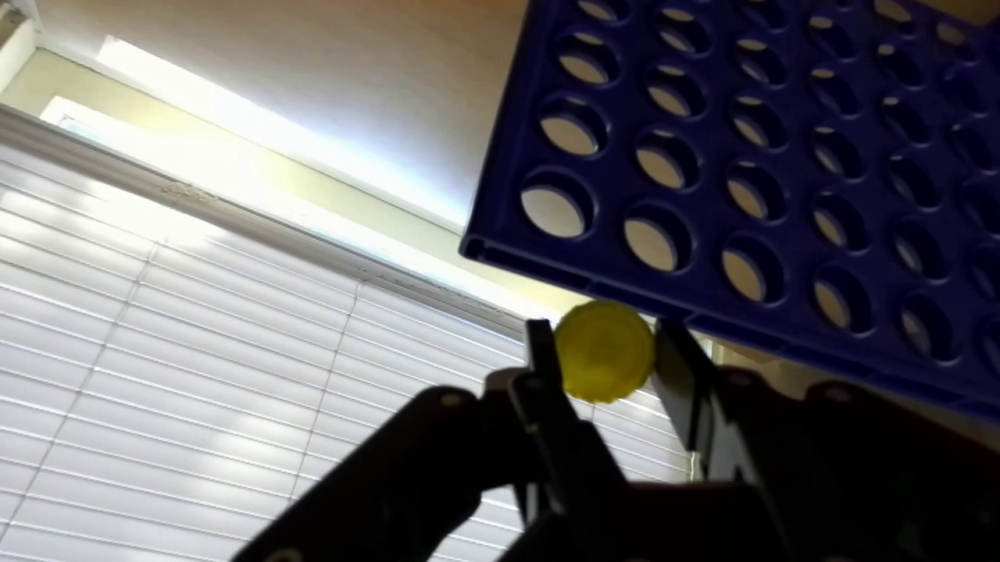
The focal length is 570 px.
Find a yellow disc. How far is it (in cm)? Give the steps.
Position in the image: (604, 358)
Opposite edges: (597, 300), (614, 401)
Size in pixels = √((614 − 597)² + (401 − 300)²) = 102 px
Actual size ≈ 2.8 cm
Depth = focal length × actual size / size in pixels = 570 × 2.8 / 102 = 15.6 cm
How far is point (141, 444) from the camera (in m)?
0.495
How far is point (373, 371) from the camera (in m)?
0.610
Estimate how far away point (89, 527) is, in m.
0.463
